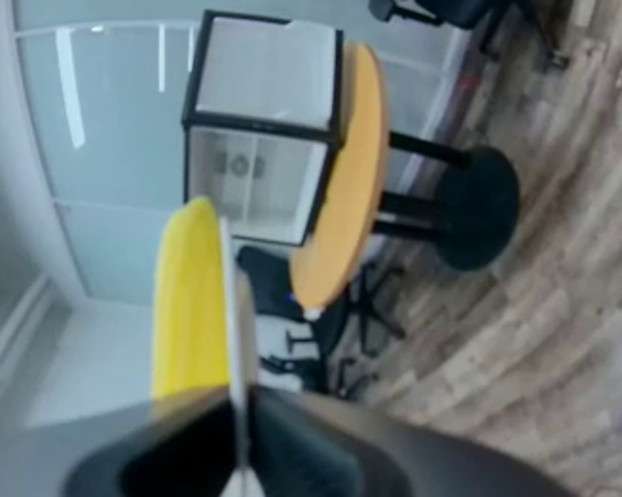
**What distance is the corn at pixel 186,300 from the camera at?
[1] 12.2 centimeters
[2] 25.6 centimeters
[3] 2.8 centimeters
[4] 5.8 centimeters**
1

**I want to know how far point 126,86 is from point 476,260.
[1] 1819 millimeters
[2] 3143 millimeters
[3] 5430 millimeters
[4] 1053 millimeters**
1

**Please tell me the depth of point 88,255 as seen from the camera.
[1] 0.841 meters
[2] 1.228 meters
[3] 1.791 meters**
3

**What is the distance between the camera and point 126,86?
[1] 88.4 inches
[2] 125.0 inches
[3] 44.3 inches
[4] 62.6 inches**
3

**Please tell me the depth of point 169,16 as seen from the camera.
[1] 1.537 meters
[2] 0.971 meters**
2

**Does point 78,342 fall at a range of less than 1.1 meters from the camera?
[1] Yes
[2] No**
2

